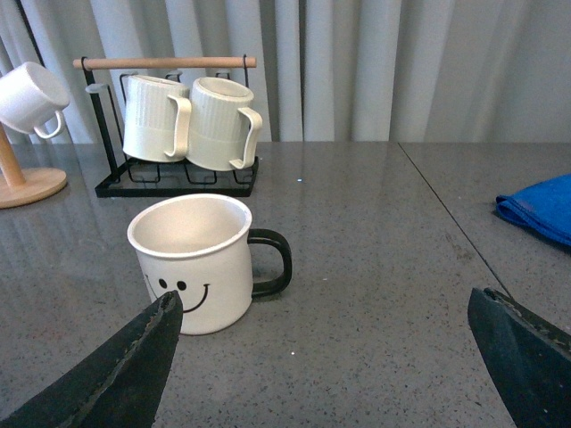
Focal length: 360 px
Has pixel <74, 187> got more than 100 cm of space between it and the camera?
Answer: no
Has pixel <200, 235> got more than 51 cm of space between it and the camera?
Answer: no
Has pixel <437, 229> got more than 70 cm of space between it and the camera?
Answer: no
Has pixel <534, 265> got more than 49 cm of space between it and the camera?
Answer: no
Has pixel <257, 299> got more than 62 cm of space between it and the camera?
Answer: no
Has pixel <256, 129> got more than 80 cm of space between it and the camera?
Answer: no
